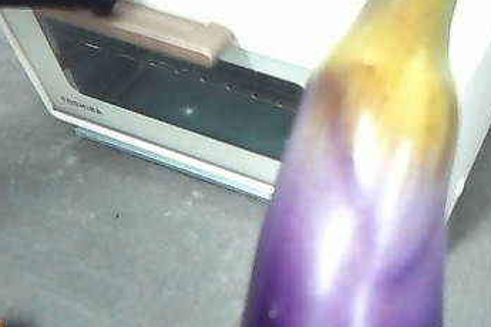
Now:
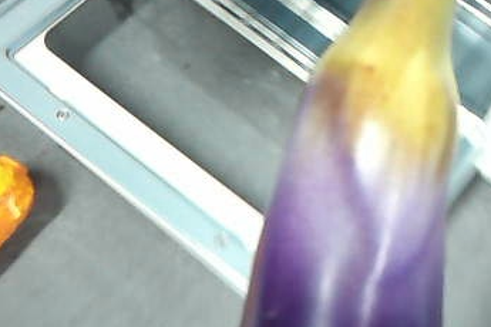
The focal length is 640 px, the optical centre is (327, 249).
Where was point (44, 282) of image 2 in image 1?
out of view
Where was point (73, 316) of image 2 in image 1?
out of view
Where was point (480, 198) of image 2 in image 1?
hidden
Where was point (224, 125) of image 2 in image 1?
[153, 249]
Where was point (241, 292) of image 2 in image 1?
out of view
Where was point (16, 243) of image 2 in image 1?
out of view
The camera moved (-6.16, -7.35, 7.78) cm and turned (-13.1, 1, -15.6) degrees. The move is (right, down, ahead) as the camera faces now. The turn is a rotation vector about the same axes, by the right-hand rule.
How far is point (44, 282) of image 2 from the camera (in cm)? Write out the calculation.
Match in image 1: out of view, so can't triangulate
Estimated depth ≈ 38.2 cm
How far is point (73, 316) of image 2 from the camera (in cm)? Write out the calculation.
Match in image 1: out of view, so can't triangulate
Estimated depth ≈ 37.8 cm
